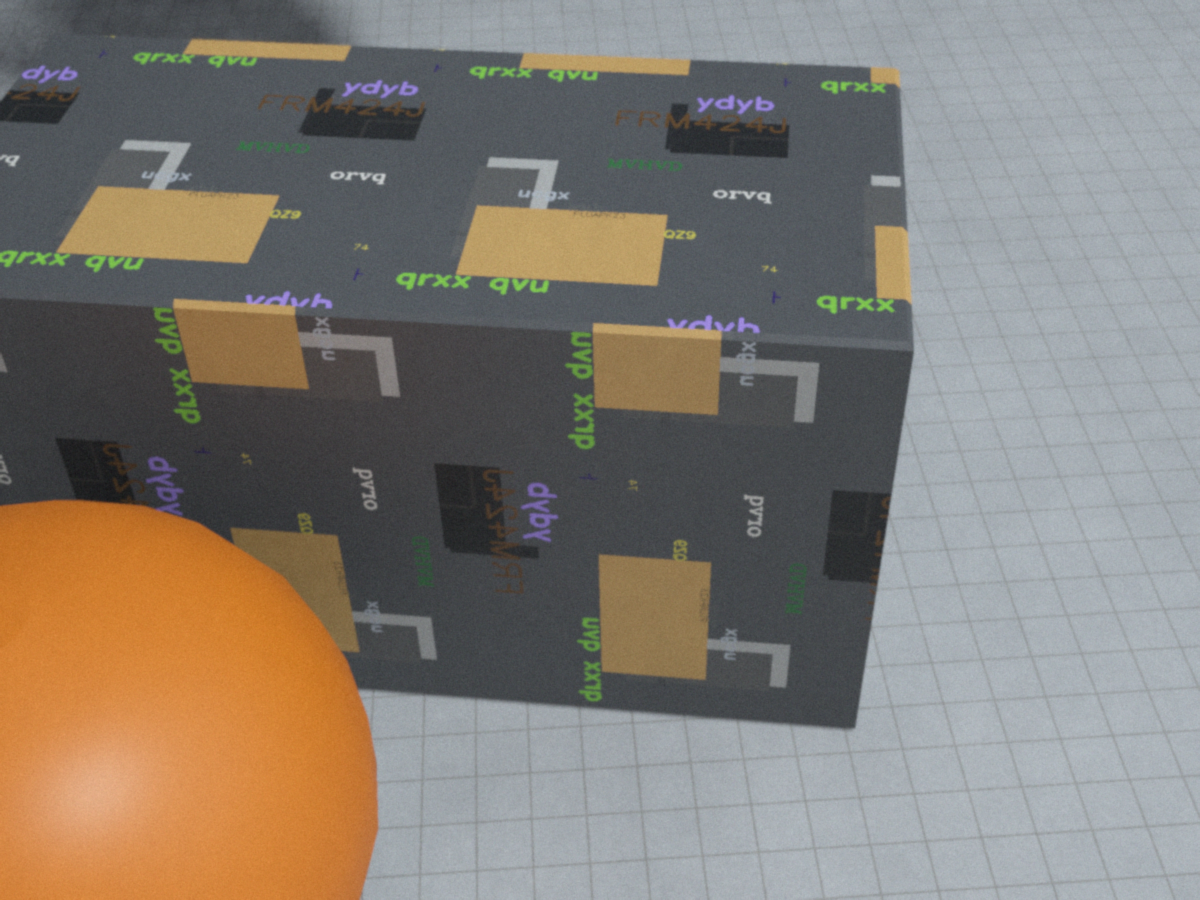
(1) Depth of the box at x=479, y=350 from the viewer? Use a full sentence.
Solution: The camera sees the box at x=479, y=350 at a depth of 7.6 in.
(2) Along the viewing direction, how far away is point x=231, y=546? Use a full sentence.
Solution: The distance between the camera and point x=231, y=546 comes out to 7.4 in.
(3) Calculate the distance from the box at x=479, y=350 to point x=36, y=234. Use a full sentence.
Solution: The segment joining the box at x=479, y=350 and point x=36, y=234 has a length of 2.5 in.
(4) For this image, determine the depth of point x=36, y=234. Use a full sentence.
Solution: From the viewpoint of this photo, point x=36, y=234 is 8.0 in away.
